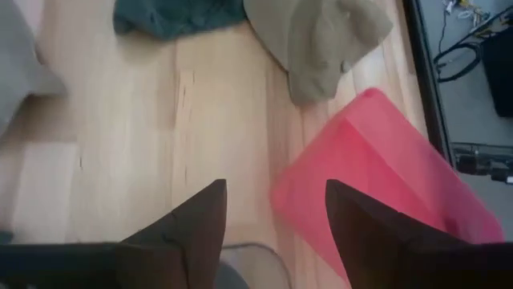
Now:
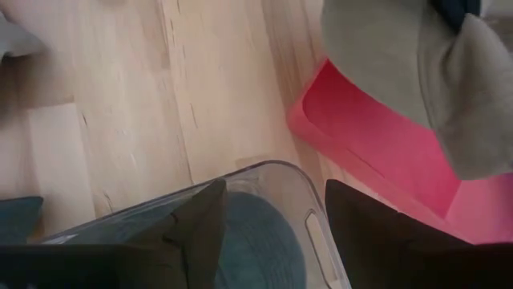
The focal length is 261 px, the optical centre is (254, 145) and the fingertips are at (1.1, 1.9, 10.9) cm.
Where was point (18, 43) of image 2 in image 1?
[42, 84]
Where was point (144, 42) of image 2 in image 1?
[156, 101]
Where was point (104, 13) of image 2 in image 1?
[127, 70]
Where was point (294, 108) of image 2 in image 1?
[278, 182]
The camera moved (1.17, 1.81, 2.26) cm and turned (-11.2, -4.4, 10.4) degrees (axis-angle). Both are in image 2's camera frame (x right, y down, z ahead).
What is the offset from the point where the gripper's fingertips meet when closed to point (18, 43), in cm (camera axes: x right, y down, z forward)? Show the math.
Match in image 1: (42, 84)
Lens distortion: small
Corrected for the turn = (42, 84) rotated by (11.2, 4.4, -10.4) degrees = (52, 71)
Parallax in x = 52 - 18 = 34 px
Pixels from centre = 52 - 254 = -202 px
Depth = (focal length * move right - pixels from centre * move ahead) / parallax = (261 * 1.17 - (-202) * 2.26) / 34 = (305.37 - (-456.52)) / 34 = 761.89 / 34 = 22.4 cm
Right of the camera: about -20.6 cm
Down from the camera: about -8.9 cm
Offset = (right, down, depth) - fingertips = (-20.6, -8.9, 22.4) - (1.1, 1.9, 10.9) = (-21.7, -10.8, 11.5) cm
Between the fingers? no
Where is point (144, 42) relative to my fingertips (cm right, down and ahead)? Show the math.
Match in image 1: (156, 101)
Lens distortion: small
Corrected for the turn = (156, 101) rotated by (11.2, 4.4, -10.4) degrees = (163, 66)
Parallax in y = 66 - 42 = 24 px
Pixels from centre = 66 - 145 = -79 px
Depth = (focal length * move down - pixels from centre * move ahead) / parallax = (261 * 1.81 - (-79) * 2.26) / 24 = (472.41 - (-178.54)) / 24 = 650.95 / 24 = 27.1 cm
Right of the camera = (x - centre x) * depth / focal length = (144 - 254) * 27.1 / 261 = -11.4 cm
Down from the camera = (y - centre y) * depth / focal length = (42 - 145) * 27.1 / 261 = -10.7 cm
Offset = (right, down, depth) - fingertips = (-11.4, -10.7, 27.1) - (1.1, 1.9, 10.9) = (-12.5, -12.6, 16.2) cm
Between the fingers? no
